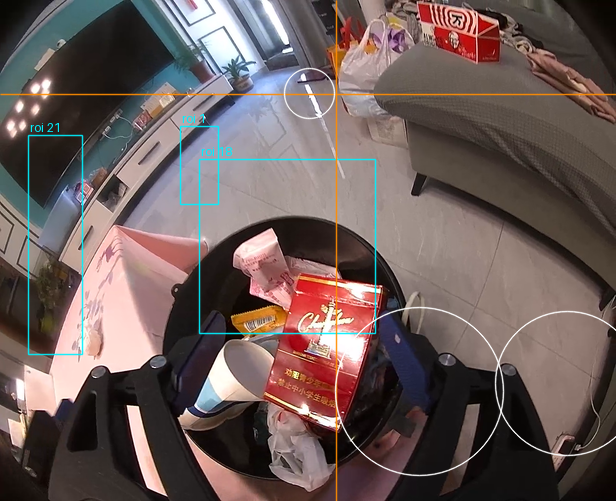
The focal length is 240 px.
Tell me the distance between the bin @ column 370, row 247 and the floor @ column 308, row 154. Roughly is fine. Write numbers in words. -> Eight hundred eighty-three millimetres.
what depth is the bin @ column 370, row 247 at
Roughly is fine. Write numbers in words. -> One hundred sixty-seven millimetres.
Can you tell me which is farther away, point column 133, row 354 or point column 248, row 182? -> Point column 248, row 182.
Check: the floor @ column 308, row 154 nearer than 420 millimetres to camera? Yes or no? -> No.
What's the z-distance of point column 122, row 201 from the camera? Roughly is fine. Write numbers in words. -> One thousand three hundred ninety-one millimetres.
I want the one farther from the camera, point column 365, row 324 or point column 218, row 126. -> Point column 218, row 126.
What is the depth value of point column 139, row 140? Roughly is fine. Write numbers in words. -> One thousand three hundred six millimetres.
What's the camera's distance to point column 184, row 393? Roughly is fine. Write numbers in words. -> Sixty-two millimetres.
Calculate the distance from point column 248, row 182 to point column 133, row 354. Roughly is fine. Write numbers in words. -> Nine hundred five millimetres.
